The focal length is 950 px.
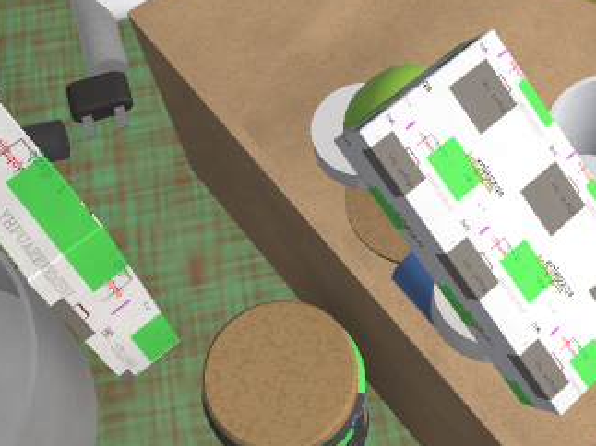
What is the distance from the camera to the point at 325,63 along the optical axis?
2.072 ft

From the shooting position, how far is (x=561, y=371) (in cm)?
46.0

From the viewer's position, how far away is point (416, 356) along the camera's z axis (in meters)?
0.41

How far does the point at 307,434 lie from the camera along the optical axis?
1.485ft

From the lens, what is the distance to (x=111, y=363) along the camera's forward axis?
21.43 inches

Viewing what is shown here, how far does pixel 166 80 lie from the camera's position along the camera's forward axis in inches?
19.86

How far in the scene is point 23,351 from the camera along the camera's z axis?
0.59 meters
